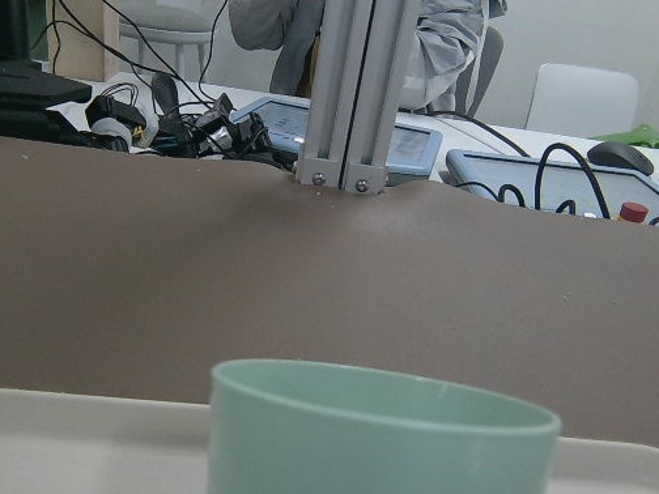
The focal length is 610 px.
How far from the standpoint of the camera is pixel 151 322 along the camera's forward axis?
11.22 inches

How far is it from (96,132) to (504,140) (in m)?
0.68

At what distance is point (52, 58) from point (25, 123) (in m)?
0.61

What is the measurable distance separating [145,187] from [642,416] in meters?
0.33

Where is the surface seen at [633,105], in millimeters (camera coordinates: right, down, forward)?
(922, -430, 1883)

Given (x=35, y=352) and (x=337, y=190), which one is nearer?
(x=35, y=352)

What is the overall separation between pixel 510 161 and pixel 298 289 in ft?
2.05

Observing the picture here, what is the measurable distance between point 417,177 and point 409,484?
67.5 centimetres

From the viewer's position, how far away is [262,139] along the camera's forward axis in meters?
0.72

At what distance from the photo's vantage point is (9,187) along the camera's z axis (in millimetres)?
388

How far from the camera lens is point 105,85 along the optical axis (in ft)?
3.36

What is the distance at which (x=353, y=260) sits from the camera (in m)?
0.37

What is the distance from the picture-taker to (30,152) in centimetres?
44.3

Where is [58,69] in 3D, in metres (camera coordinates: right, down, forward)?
(-0.460, -0.300, 1.021)

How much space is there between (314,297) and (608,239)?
0.27m

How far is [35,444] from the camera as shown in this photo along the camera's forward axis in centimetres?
20.9

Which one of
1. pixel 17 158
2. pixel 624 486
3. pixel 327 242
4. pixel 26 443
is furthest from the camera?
pixel 17 158

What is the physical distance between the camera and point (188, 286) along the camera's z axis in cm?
31.8

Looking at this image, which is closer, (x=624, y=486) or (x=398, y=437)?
(x=398, y=437)

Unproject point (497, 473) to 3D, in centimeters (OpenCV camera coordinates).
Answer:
(4.2, 5.6, 15.1)

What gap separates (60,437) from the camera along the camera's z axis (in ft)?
0.70

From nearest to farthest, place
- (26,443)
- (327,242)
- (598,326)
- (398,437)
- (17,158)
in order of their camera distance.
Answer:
(398,437)
(26,443)
(598,326)
(327,242)
(17,158)

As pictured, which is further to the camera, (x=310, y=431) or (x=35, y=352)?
(x=35, y=352)
